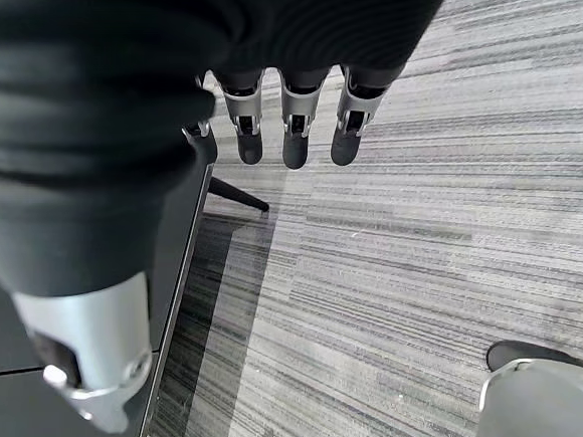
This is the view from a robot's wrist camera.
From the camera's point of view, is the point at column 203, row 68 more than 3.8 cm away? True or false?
True
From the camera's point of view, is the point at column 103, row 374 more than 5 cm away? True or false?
True
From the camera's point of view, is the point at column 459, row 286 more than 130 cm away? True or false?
False
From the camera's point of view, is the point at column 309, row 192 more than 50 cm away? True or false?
True
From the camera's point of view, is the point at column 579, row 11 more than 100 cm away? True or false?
False
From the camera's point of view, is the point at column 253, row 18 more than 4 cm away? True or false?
True
